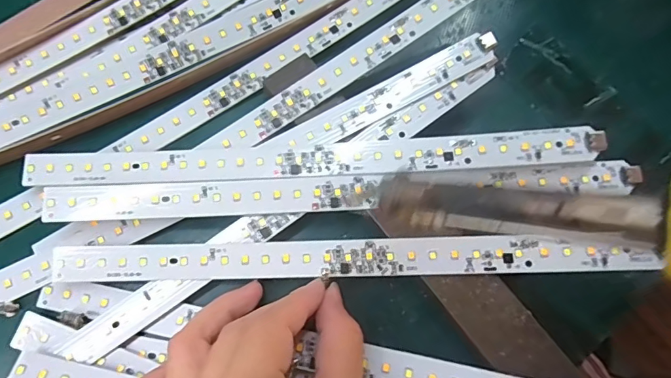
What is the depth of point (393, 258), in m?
0.213
